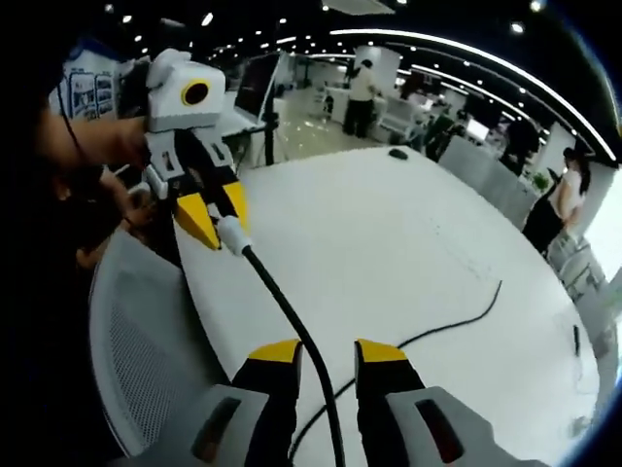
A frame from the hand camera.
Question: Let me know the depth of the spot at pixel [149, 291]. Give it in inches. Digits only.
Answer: 8.9

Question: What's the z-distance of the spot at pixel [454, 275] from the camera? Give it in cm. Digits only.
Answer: 41.8

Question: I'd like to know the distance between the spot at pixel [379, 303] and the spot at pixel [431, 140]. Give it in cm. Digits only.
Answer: 264.6

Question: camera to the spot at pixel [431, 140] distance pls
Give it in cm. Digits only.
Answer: 214.7

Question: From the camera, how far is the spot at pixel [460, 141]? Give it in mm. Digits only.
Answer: 848

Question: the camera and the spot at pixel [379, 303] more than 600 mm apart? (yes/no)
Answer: No

